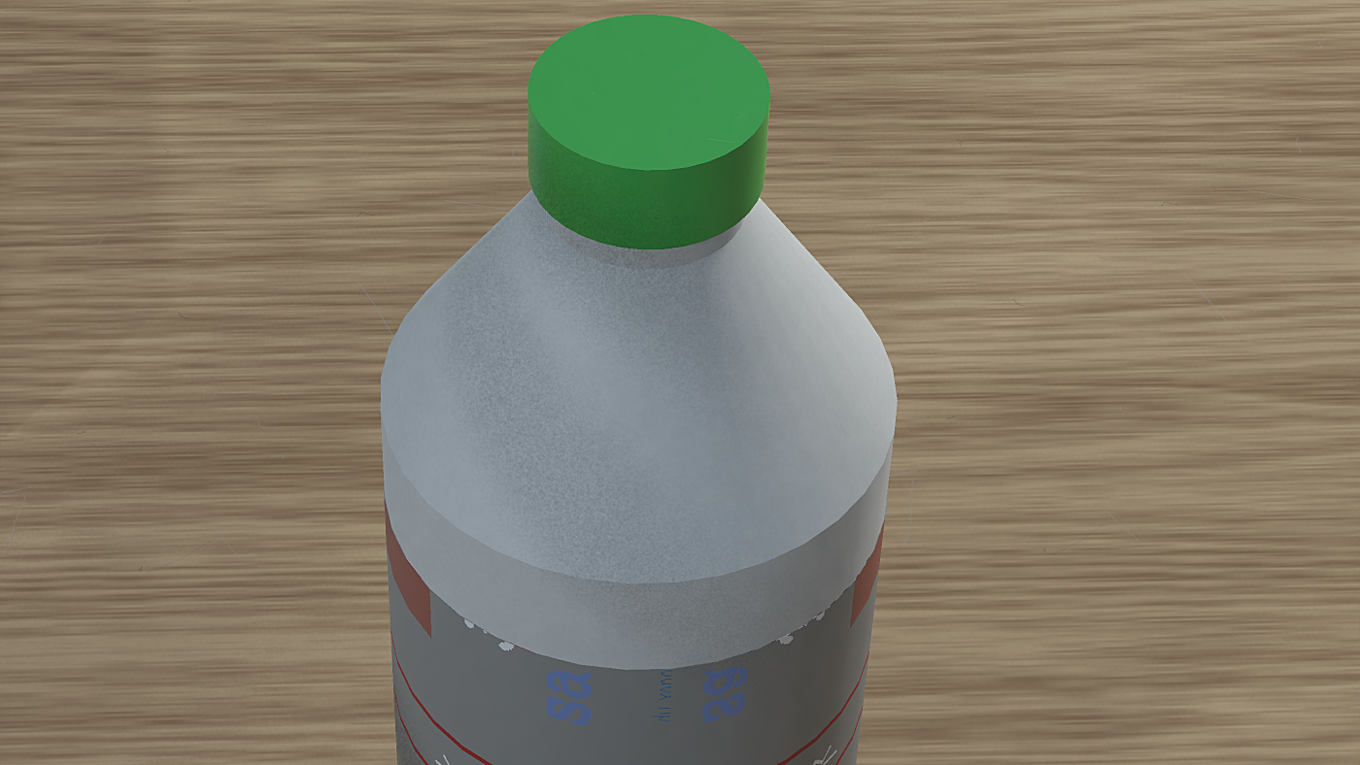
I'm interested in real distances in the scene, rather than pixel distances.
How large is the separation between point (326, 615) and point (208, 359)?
0.069 metres

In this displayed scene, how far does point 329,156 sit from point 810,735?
238mm

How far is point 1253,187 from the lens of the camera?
2.106 ft

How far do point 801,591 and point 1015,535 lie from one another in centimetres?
16.4

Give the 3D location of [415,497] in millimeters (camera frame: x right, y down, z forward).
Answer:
(-35, 15, 413)

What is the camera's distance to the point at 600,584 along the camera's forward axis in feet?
1.319

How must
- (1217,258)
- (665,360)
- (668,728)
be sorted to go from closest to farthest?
1. (665,360)
2. (668,728)
3. (1217,258)

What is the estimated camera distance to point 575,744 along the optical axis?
1.396ft

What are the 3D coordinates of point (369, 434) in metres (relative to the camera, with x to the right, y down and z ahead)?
(-0.058, 0.010, 0.584)

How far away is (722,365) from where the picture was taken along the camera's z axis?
398mm

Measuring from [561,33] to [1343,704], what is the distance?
22.8 centimetres

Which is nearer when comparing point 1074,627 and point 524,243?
point 524,243

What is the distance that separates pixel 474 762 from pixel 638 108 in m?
0.104

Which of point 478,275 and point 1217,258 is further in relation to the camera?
point 1217,258

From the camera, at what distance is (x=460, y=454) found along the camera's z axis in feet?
1.333

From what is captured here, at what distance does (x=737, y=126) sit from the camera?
38.4cm

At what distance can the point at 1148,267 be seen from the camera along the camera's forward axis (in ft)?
2.047

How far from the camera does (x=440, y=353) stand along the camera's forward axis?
1.352ft

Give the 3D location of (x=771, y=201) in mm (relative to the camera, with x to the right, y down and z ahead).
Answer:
(19, -37, 634)

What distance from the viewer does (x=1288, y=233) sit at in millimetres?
632

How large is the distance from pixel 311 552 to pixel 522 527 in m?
0.168

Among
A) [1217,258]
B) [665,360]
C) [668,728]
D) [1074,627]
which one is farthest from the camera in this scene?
[1217,258]

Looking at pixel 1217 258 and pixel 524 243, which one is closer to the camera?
pixel 524 243
